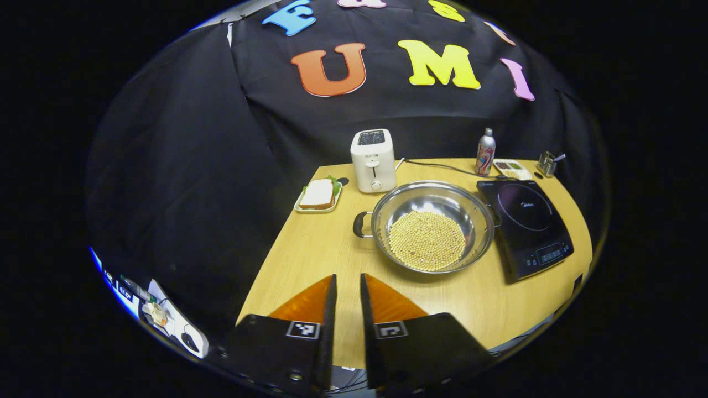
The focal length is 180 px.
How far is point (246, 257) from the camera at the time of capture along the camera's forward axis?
671 mm

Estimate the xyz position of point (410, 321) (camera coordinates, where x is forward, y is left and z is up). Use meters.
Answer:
(0.071, -0.031, -0.074)

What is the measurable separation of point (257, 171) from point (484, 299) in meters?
0.913

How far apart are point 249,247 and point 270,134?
0.604 m

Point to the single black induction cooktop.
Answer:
[525, 225]

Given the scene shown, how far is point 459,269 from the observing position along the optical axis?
9.36 inches

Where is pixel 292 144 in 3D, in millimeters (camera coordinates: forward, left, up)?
(747, 279, 301)

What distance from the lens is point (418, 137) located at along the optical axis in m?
0.702

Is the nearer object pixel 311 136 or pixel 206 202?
pixel 206 202

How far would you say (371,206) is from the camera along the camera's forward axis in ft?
1.659

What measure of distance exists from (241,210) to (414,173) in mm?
714

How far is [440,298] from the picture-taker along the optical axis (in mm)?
255

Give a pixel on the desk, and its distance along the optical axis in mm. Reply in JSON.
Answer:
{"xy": [309, 260], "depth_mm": 392}

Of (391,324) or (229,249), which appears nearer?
(391,324)

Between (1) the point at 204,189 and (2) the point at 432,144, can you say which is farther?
(2) the point at 432,144

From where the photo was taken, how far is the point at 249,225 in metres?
0.686

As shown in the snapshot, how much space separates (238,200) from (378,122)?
0.695 m

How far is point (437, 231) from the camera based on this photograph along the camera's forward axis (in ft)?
1.236

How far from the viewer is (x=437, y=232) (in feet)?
1.231
